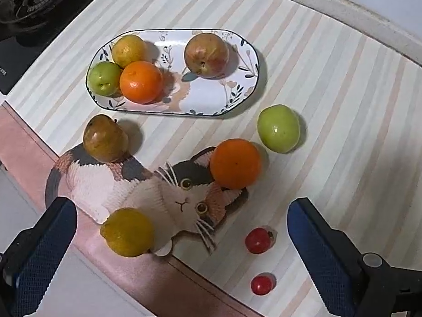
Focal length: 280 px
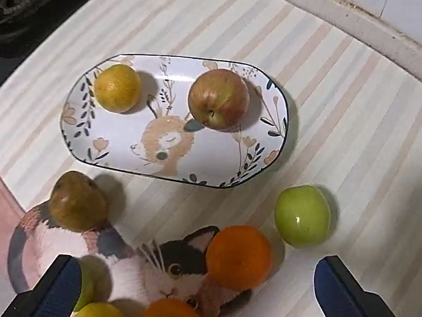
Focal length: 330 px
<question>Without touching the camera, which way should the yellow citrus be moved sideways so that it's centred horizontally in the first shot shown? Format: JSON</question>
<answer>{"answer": "right"}</answer>
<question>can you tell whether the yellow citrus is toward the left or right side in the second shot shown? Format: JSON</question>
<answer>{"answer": "left"}</answer>
